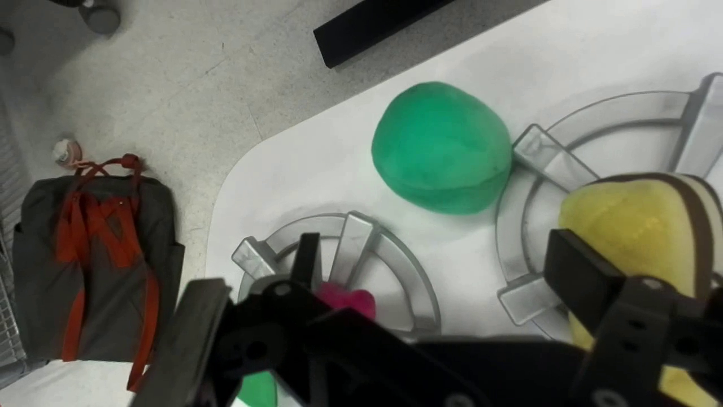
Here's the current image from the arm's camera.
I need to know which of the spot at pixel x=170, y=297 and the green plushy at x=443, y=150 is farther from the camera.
The spot at pixel x=170, y=297
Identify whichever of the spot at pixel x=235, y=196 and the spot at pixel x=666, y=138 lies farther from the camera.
The spot at pixel x=235, y=196
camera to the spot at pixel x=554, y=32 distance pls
20.9cm
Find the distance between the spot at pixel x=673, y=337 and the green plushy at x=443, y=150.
9.5cm
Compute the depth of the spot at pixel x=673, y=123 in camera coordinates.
18.7cm
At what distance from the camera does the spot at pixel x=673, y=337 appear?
11.3cm
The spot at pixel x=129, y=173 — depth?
80.2cm
